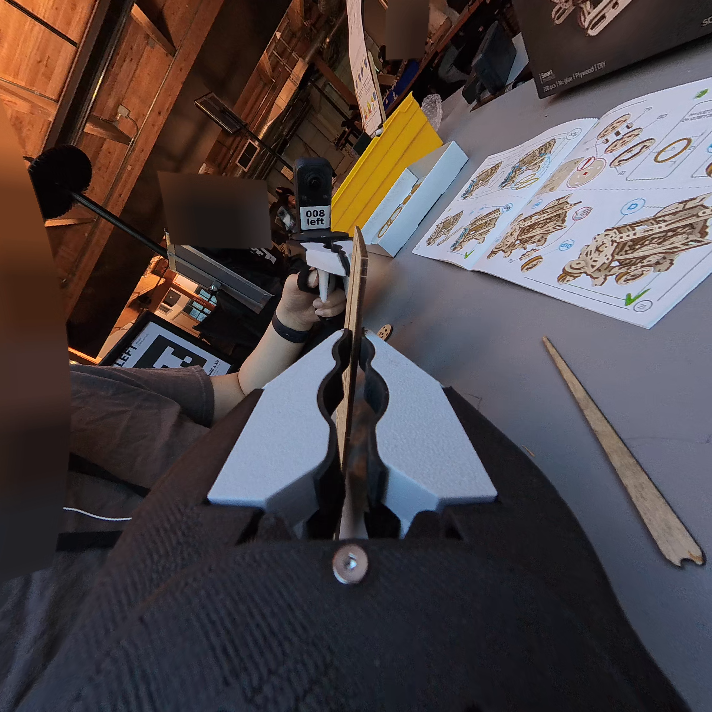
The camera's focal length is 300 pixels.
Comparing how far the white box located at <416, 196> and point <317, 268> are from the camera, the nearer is point <317, 268>.
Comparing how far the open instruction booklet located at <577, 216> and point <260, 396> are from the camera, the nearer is point <260, 396>.
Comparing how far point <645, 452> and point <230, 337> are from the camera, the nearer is point <645, 452>.
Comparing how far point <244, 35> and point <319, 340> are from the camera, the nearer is point <319, 340>.
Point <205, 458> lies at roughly 7.3cm from the camera.
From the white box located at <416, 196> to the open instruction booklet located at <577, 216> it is 27.4cm.
